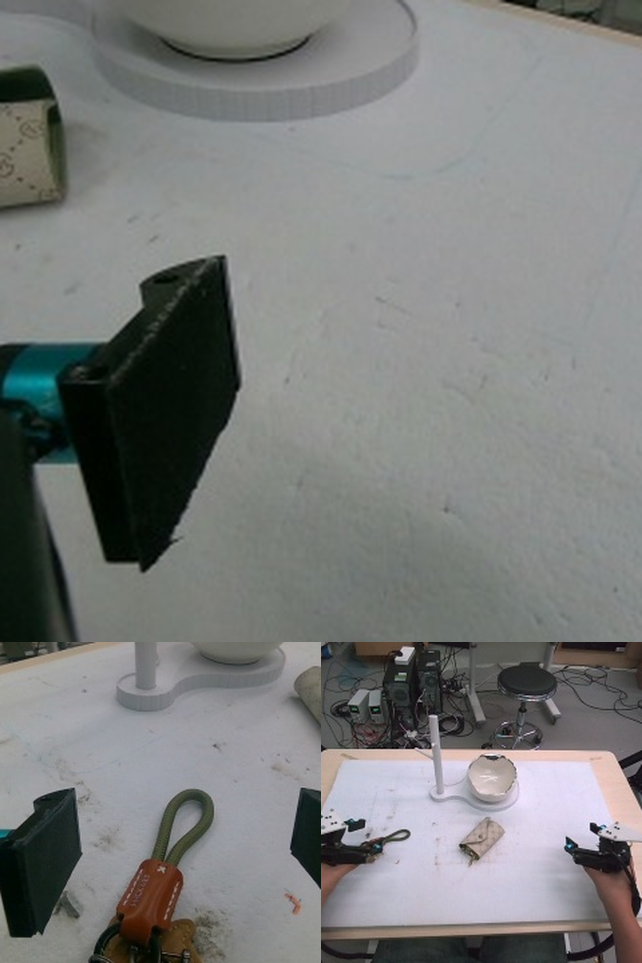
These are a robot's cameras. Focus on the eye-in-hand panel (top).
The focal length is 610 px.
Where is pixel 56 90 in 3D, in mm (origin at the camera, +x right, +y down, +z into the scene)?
(-119, -106, 295)

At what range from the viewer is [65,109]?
0.283 m

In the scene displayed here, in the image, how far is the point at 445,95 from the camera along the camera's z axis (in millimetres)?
291

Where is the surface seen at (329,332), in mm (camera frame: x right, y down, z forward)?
(3, 3, 188)

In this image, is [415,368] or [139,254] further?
[139,254]

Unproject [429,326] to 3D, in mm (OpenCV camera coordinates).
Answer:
(35, 2, 188)

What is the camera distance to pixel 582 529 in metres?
0.142

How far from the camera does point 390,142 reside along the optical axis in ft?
0.858

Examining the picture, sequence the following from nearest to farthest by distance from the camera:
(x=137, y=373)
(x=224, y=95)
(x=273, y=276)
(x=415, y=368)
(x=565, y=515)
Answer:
(x=137, y=373)
(x=565, y=515)
(x=415, y=368)
(x=273, y=276)
(x=224, y=95)

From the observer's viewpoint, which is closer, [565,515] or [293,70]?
[565,515]

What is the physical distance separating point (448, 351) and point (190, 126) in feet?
0.527

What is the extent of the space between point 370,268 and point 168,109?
0.444 ft

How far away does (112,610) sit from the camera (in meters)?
0.136

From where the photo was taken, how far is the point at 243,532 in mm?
146

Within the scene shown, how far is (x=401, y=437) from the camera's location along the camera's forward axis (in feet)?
0.531

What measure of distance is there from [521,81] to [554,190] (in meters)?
0.095

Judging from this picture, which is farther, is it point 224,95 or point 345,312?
point 224,95

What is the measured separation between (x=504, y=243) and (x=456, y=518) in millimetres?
110

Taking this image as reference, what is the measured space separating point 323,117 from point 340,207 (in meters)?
0.066

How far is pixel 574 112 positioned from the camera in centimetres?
28.1

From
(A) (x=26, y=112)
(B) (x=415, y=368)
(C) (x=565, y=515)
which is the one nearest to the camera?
(C) (x=565, y=515)

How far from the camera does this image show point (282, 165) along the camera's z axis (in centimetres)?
25.1

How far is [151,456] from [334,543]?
2.98 inches
